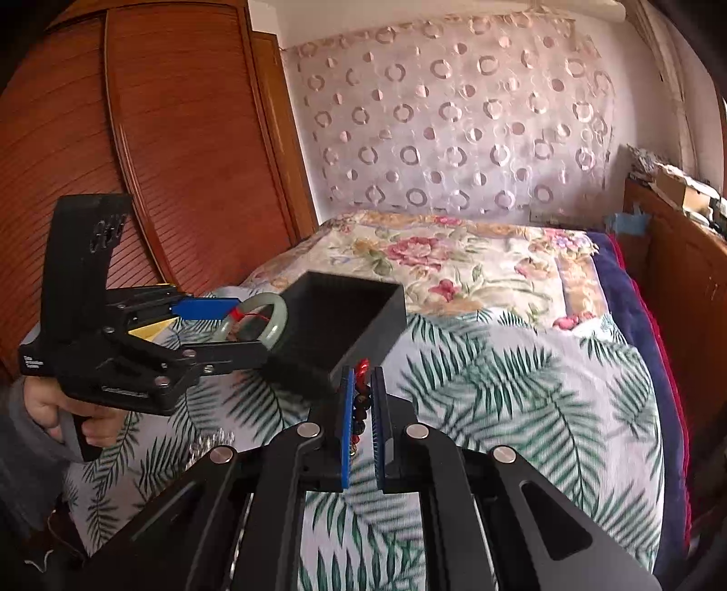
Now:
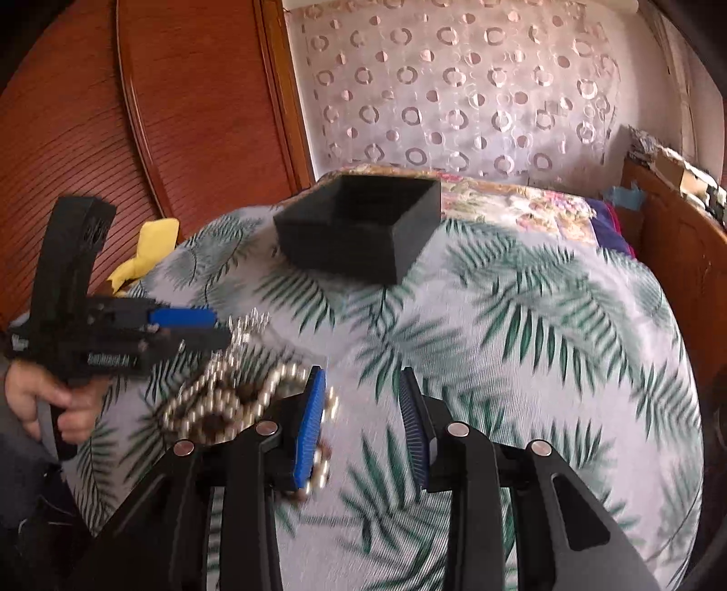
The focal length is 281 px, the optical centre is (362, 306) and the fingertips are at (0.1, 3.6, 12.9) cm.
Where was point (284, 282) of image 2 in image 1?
[250, 394]
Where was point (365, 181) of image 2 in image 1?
[333, 280]
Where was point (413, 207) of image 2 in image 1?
[372, 322]
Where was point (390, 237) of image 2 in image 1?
[330, 378]
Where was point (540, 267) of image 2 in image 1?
[506, 381]
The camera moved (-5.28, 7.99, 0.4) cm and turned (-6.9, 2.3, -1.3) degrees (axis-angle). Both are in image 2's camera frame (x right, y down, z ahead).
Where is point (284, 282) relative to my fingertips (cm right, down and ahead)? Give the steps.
Match in image 1: (250, 394)
Lens distortion: too large to triangulate
Depth ≈ 26.5 cm
Right of the camera ≈ -7.6 cm
Down from the camera ≈ -2.3 cm
Offset = (right, down, depth) − fingertips = (-7.6, -2.3, 26.5) − (0.1, 3.6, 12.9) = (-7.7, -5.9, 13.6) cm
Between the fingers? no
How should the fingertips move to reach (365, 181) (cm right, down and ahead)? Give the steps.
Match in image 1: (333, 280)
Lens distortion: too large to triangulate
Depth ≈ 30.8 cm
Right of the camera ≈ 0.4 cm
Down from the camera ≈ -14.8 cm
Offset = (right, down, depth) − fingertips = (0.4, -14.8, 30.8) − (0.1, 3.6, 12.9) = (0.3, -18.4, 17.9) cm
Between the fingers? no
